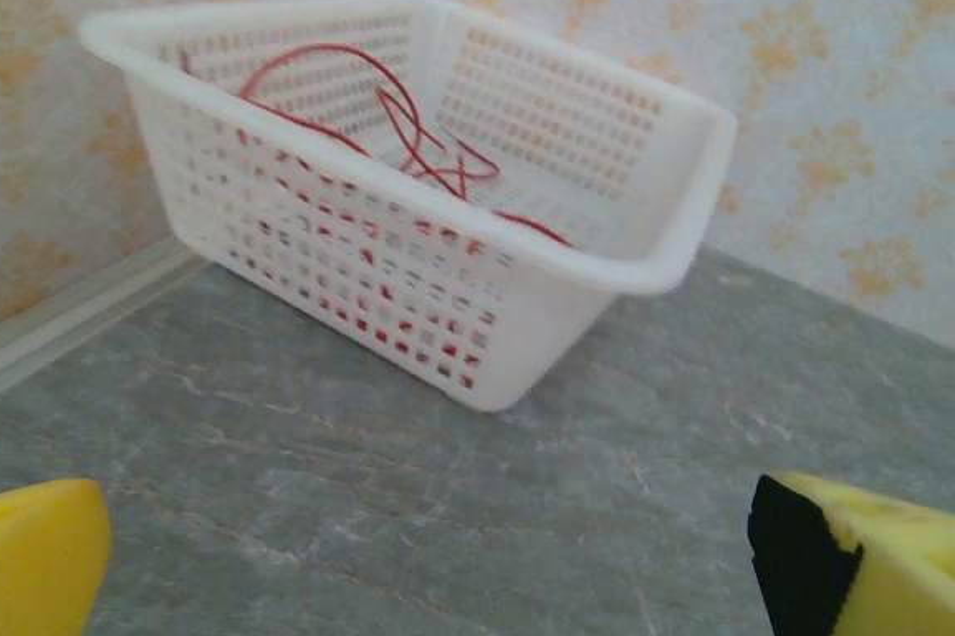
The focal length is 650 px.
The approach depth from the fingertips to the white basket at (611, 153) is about 419 mm.
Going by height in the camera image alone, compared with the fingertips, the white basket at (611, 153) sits higher.
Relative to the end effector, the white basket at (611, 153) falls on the right.
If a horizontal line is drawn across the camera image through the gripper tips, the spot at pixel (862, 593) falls below it.
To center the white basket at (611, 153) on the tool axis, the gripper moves 141 mm to the right and 64 mm down.
